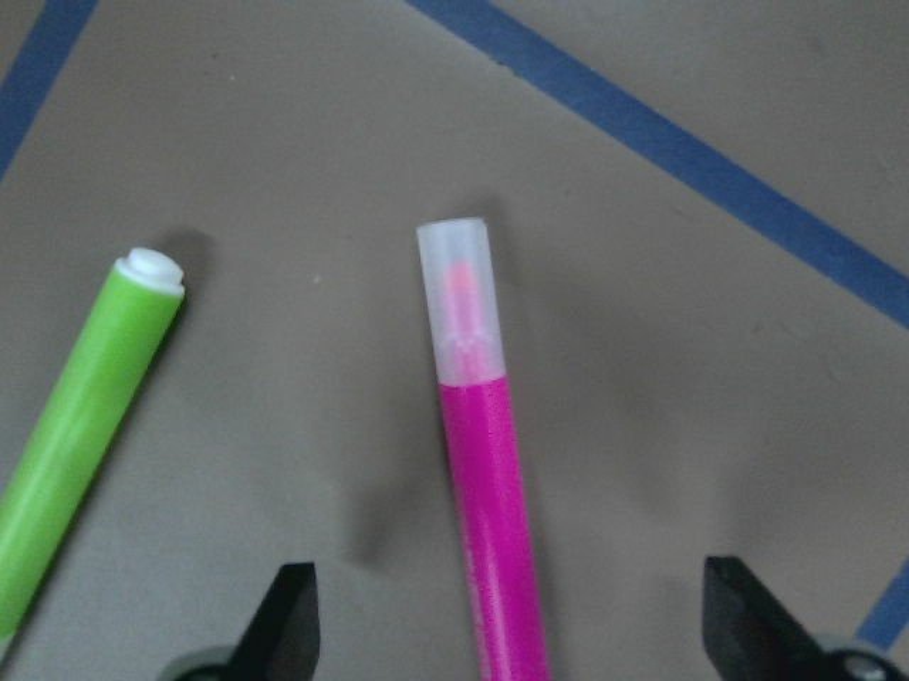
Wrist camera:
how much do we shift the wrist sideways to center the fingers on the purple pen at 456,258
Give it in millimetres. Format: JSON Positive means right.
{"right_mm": -12}
